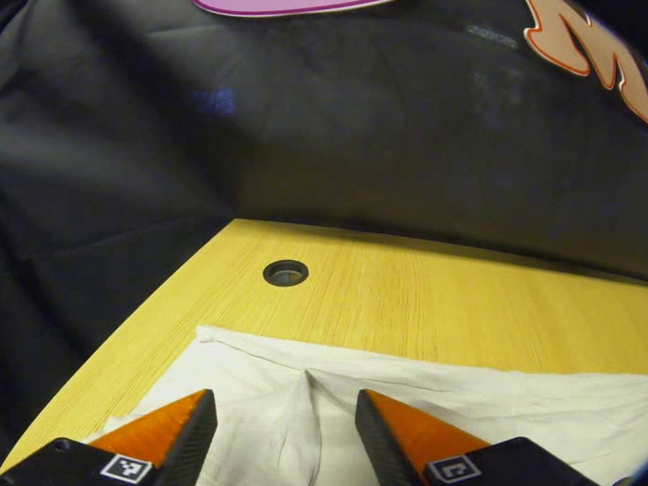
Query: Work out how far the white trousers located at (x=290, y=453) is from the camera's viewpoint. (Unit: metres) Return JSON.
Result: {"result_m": 0.142}
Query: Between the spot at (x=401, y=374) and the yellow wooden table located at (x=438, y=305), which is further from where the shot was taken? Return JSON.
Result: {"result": "yellow wooden table located at (x=438, y=305)"}
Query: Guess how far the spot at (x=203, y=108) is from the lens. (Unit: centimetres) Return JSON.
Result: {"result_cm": 32.8}
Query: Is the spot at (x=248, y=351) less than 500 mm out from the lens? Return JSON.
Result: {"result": true}
